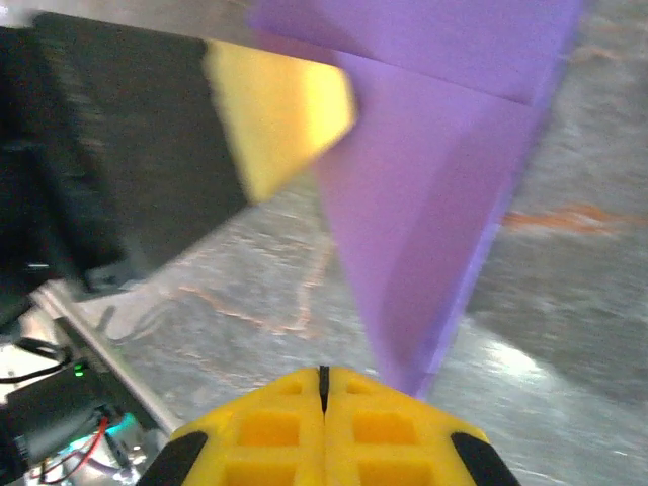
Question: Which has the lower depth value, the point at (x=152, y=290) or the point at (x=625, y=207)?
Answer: the point at (x=625, y=207)

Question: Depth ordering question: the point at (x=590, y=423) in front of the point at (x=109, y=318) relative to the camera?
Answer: yes

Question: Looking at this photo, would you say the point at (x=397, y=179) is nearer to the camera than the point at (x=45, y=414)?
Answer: yes

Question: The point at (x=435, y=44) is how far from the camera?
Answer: ~0.092 m

